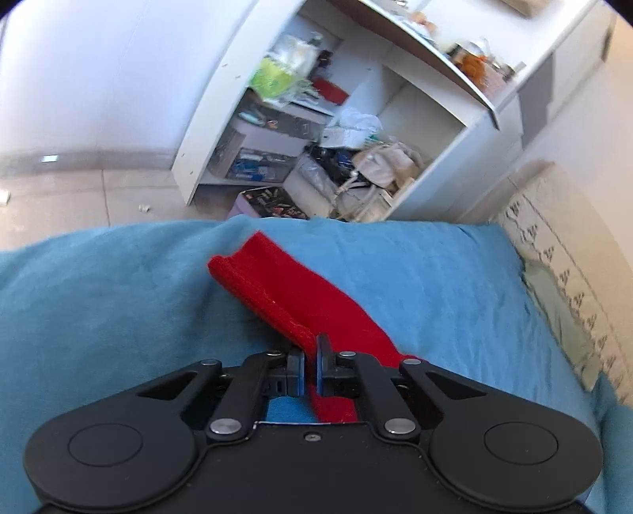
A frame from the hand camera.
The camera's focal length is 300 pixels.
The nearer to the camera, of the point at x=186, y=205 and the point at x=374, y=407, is the point at x=374, y=407.
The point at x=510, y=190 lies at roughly 52.0 inches from the camera.
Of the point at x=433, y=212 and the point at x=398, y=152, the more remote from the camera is the point at x=433, y=212.
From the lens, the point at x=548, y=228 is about 44.7 inches away.
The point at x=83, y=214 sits 23.1 inches from the camera.
